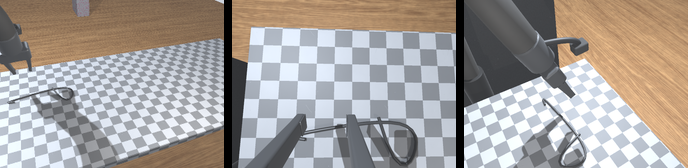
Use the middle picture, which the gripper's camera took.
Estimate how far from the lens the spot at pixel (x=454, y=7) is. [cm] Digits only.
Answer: 120.9
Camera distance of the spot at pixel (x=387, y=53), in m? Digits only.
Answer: 0.252
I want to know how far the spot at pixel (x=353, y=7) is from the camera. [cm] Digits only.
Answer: 116.6
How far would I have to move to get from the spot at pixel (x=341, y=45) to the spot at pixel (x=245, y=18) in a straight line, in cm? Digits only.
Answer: 140.6
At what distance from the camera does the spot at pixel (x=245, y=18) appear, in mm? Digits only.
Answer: 1112
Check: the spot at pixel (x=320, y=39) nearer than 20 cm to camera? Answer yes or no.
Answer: No
